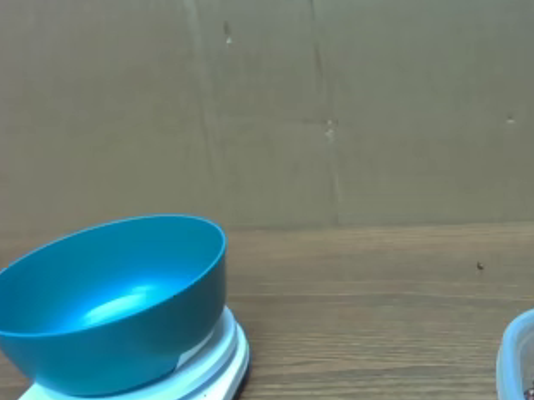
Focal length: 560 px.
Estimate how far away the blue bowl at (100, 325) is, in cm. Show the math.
Physical size ≈ 13.7 cm
Edge pixels: (1, 349), (223, 266)
Size in pixels = sqrt((223 - 1)^2 + (349 - 266)^2) = 237 px
Distance = focal length * physical size / size in pixels = 560 * 13.7 / 237 = 32.4 cm
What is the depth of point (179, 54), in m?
0.615
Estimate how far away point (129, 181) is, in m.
0.698
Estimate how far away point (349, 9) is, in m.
0.554
